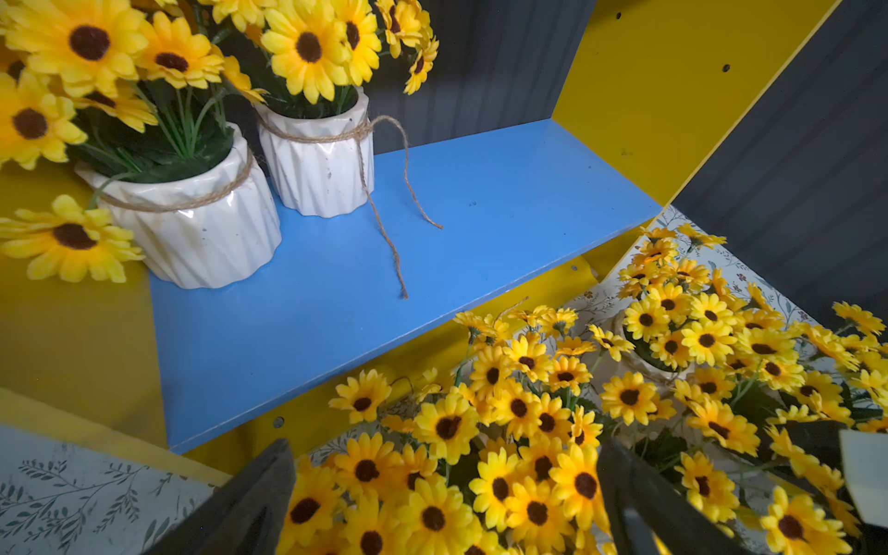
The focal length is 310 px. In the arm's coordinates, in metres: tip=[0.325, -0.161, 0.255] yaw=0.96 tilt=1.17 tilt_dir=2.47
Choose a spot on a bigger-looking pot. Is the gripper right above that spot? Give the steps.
Bigger-looking pot: at (193, 230)
Where the gripper would land: (421, 493)
Gap right in the image ≈ -0.145 m
Gap up in the image ≈ 0.117 m
Image right, in the arm's axes = (cos(yaw), sin(yaw)) = (cos(0.96), sin(0.96)) = (0.574, 0.819)
Image up, in the arm's axes = (-sin(yaw), cos(yaw)) = (-0.819, 0.574)
Move = gap right × image right + gap up × image up = -0.145 × (0.574, 0.819) + 0.117 × (-0.819, 0.574) = (-0.179, -0.052) m
New position = tip + move = (0.325, -0.161) + (-0.179, -0.052) = (0.146, -0.213) m
Length of the move = √((-0.179)² + (-0.052)²) = 0.186 m
Lined up (within 0.02 m)? 0.186 ≥ 0.02, so no
